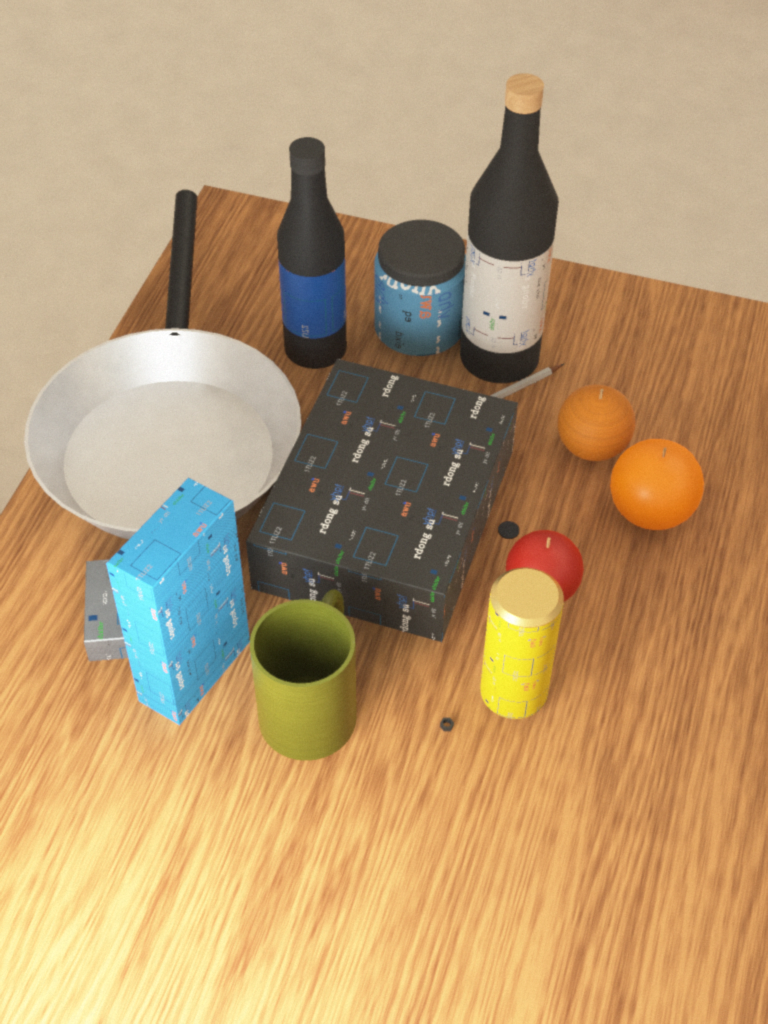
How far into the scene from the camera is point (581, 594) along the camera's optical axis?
1.217m

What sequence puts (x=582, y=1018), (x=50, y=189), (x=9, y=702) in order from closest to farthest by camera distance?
(x=582, y=1018) → (x=9, y=702) → (x=50, y=189)

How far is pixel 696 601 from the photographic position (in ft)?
3.981

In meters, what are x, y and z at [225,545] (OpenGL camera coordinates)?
(-0.116, -0.024, -1.066)

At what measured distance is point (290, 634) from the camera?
3.645ft

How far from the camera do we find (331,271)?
4.249ft

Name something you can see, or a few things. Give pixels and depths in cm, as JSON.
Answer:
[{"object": "can", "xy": [520, 642], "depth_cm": 105.4}, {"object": "pan", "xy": [161, 414], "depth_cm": 133.8}]

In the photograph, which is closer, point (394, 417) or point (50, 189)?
point (394, 417)

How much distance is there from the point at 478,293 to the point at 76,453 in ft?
1.267

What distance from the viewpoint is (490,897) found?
1.048 meters

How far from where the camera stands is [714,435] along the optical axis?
4.365 ft

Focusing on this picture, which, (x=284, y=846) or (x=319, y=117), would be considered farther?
(x=319, y=117)

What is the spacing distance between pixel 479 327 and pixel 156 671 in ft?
1.482

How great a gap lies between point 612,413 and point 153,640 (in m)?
0.458

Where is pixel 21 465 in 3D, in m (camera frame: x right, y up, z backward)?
(-0.526, 0.067, -2.120)

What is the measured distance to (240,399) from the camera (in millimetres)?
1350

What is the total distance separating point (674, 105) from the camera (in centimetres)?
267.7

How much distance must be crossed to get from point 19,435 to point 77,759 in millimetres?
1125
